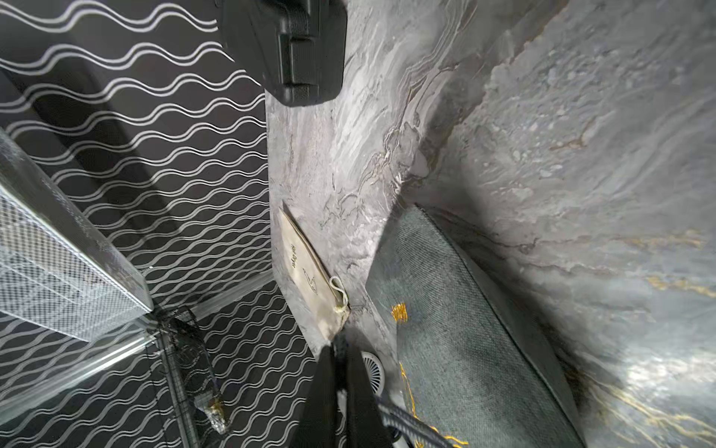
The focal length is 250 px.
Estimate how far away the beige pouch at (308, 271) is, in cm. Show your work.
Real size ≈ 24.7 cm
Edge pixels: (279, 217), (340, 329)
Apparent size = √((340 - 279)² + (329 - 217)²) = 128 px
Distance from the camera = focal length · real size / apparent size = 250 · 24.7 / 128 = 48.2 cm
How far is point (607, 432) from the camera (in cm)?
15.4
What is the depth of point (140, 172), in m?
0.459
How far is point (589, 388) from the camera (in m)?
0.154
